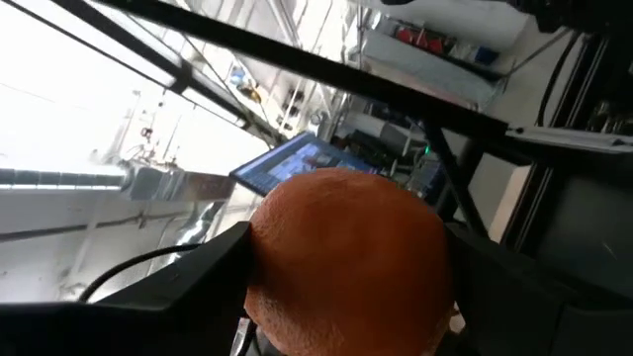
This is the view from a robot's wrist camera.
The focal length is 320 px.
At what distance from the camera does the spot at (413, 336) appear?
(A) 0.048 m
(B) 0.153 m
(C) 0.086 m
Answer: (C)
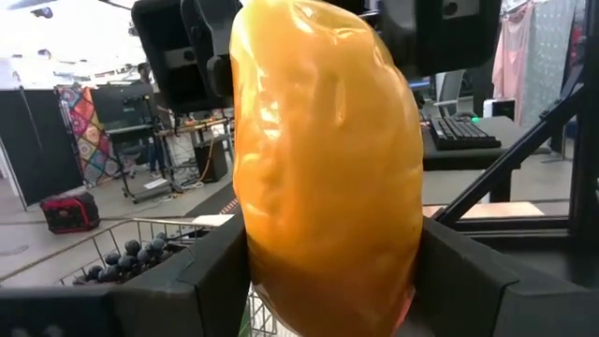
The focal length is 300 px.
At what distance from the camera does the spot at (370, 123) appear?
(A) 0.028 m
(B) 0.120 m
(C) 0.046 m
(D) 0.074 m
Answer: (D)
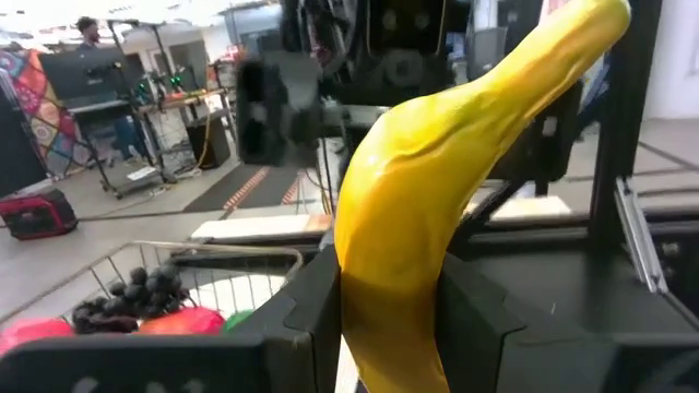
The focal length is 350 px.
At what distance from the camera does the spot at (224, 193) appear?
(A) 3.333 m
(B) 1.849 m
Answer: (A)
